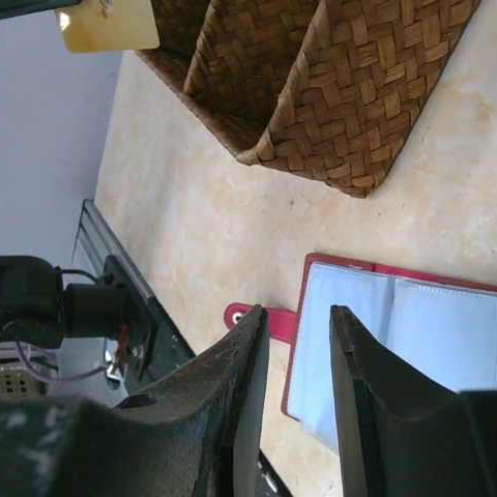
Side of the gold credit card at <107, 25> with respect to the end effector: left or right?
=> Left.
Where along the depth axis is the gold credit card at <107, 25>, counting from the camera, in centimeters?
=> 25 centimeters.
